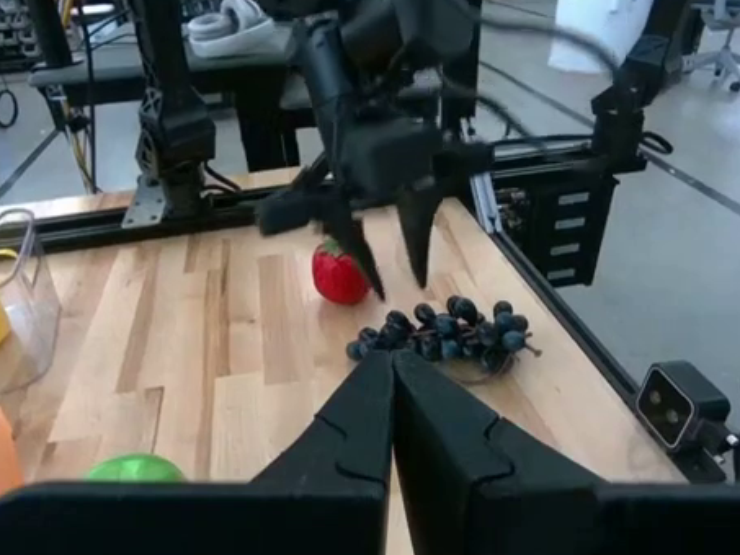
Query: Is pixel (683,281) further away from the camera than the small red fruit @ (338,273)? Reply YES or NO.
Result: YES.
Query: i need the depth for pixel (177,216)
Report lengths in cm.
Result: The camera is 67.0 cm from pixel (177,216).
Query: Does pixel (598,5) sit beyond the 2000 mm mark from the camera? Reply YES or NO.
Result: YES.
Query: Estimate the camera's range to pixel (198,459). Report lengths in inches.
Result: About 15.2 in from the camera.
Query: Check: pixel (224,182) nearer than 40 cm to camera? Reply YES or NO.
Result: NO.
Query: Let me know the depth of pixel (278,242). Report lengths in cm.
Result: Approximately 65.3 cm.
